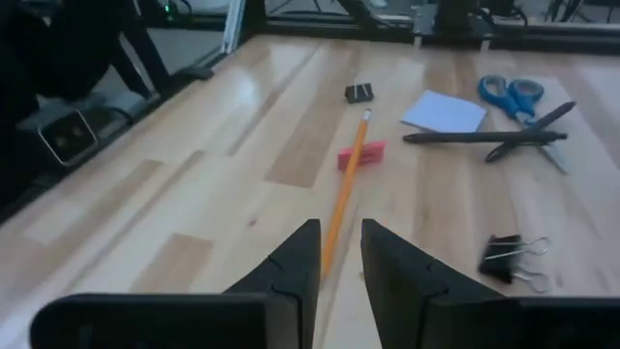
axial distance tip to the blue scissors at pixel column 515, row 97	287 mm.
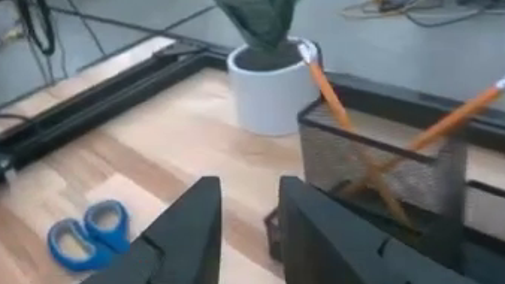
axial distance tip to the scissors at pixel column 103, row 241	251 mm.
